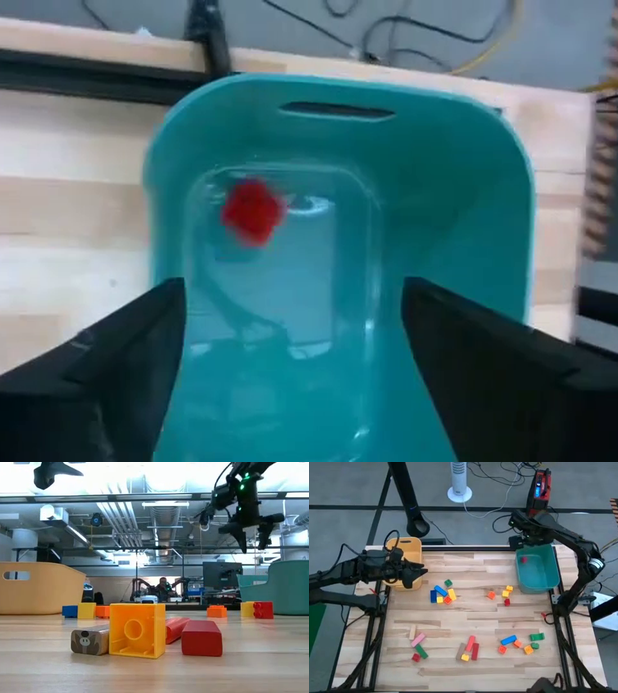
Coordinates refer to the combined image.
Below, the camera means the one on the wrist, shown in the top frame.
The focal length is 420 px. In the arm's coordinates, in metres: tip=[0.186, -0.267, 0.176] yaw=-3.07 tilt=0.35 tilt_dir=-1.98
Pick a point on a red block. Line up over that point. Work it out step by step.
Red block: pixel (250, 210)
Where the gripper would land: (237, 241)
Offset right in the picture ≈ 0.006 m
Offset up in the picture ≈ 0.021 m
Picture right, in the arm's axes = (cos(yaw), sin(yaw)) = (cos(-3.07), sin(-3.07)) = (-0.997, -0.072)
Picture up, in the arm's axes = (-sin(yaw), cos(yaw)) = (0.072, -0.997)
Move = offset right × picture right + offset up × picture up = 0.006 × (-0.997, -0.072) + 0.021 × (0.072, -0.997) = (-0.004, -0.021) m
New position = tip + move = (0.186, -0.267) + (-0.004, -0.021) = (0.182, -0.288) m
Distance to move = √((-0.004)² + (-0.021)²) = 0.021 m
Lined up already (within 0.02 m)? 0.021 ≥ 0.02, so no
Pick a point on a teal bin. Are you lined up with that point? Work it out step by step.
Teal bin: pixel (473, 193)
Where the gripper would land: (237, 241)
Offset right in the picture ≈ 0.126 m
Offset up in the picture ≈ 0.032 m
Picture right, in the arm's axes = (cos(yaw), sin(yaw)) = (cos(-3.07), sin(-3.07)) = (-0.997, -0.072)
Picture up, in the arm's axes = (-sin(yaw), cos(yaw)) = (0.072, -0.997)
Move = offset right × picture right + offset up × picture up = 0.126 × (-0.997, -0.072) + 0.032 × (0.072, -0.997) = (-0.123, -0.041) m
New position = tip + move = (0.186, -0.267) + (-0.123, -0.041) = (0.063, -0.308) m
Distance to move = √((-0.123)² + (-0.041)²) = 0.130 m
Lined up (within 0.02 m)? 0.130 ≥ 0.02, so no
